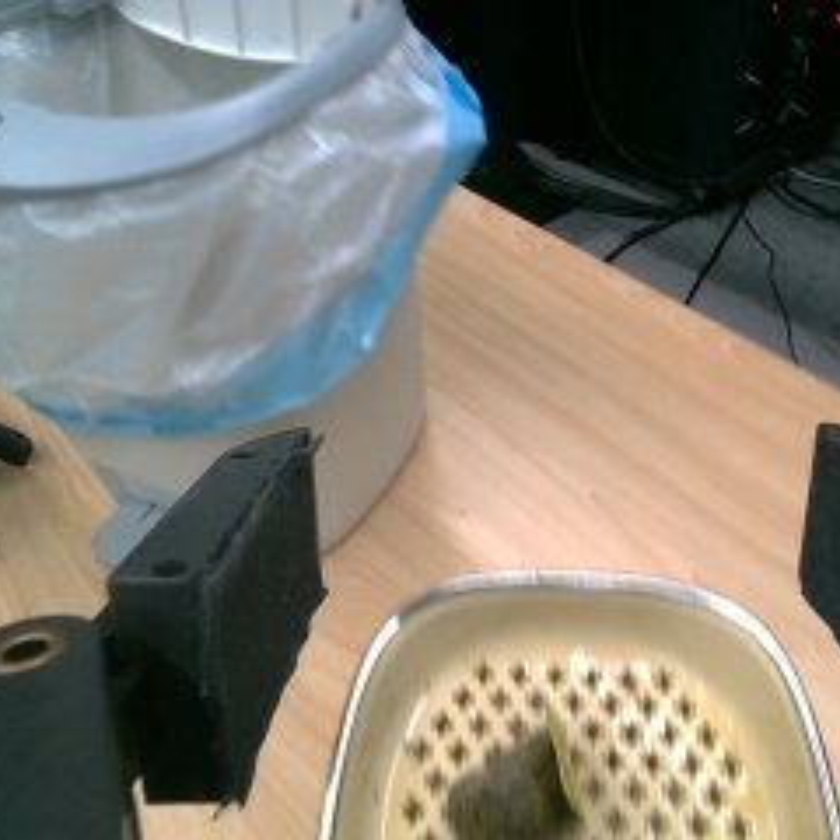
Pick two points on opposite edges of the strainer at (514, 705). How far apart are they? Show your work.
Physical size ≈ 14.1 cm
Edges: (348, 705), (806, 705)
Size in the image = 806 - 348 = 458 px
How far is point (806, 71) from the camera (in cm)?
182.9
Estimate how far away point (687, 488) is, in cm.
45.0
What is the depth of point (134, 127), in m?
0.241
